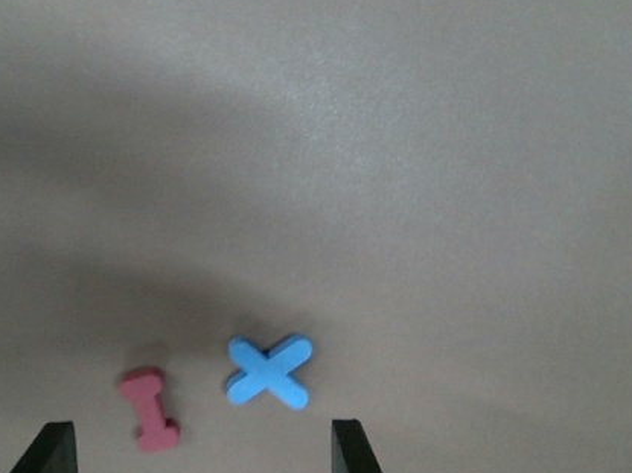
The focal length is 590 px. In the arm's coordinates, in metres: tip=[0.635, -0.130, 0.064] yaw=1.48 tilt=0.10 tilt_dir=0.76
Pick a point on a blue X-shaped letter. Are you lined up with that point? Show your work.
Blue X-shaped letter: at (267, 370)
Going straight down, the gripper lands at: (200, 350)
Error right in the picture: about 0.026 m
Error up in the picture: about -0.007 m
Picture right, in the arm's axes = (cos(yaw), sin(yaw)) = (cos(1.48), sin(1.48)) = (0.091, 0.996)
Picture up, in the arm's axes = (-sin(yaw), cos(yaw)) = (-0.996, 0.091)
Move = error right * picture right + error up * picture up = 0.026 * (0.091, 0.996) + (-0.007) * (-0.996, 0.091) = (0.009, 0.025) m
Target = tip + move = (0.635, -0.130) + (0.009, 0.025) = (0.644, -0.105) m
Length of the move = sqrt(0.009^2 + 0.025^2) = 0.027 m
Lined up (within 0.02 m)? 0.027 >= 0.02, so no
